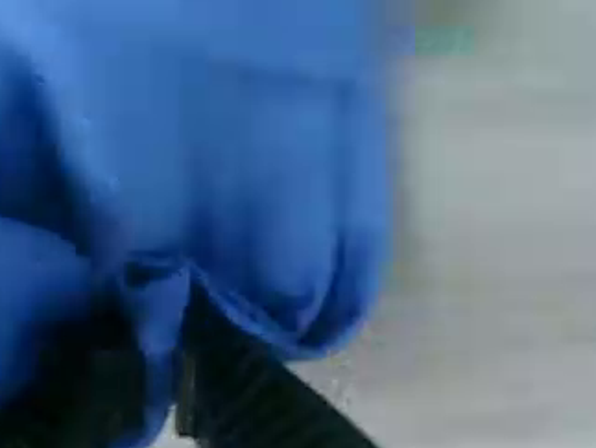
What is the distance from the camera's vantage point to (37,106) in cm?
12.3

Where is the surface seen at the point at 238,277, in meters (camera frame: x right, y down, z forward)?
(-0.009, 0.009, 0.133)

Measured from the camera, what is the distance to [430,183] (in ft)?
0.44

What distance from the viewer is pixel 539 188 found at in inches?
5.35

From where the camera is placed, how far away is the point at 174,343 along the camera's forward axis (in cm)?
12.6

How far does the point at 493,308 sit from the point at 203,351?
54 millimetres

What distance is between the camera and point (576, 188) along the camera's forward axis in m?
0.14

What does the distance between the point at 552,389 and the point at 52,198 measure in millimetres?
95

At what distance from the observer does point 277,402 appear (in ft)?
0.36

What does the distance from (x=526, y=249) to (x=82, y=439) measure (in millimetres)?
78

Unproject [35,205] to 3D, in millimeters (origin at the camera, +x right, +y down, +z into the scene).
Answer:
(-41, -3, 129)

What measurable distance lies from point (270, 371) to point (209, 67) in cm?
4.7

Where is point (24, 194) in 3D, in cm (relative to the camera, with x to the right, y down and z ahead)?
(-4.3, -0.5, 12.8)

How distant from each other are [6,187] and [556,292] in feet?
0.30

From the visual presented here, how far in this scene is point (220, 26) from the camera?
4.95 inches

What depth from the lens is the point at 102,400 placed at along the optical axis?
11.2 cm

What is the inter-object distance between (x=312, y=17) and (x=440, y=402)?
2.97 inches

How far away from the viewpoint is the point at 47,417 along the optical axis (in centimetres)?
10.2
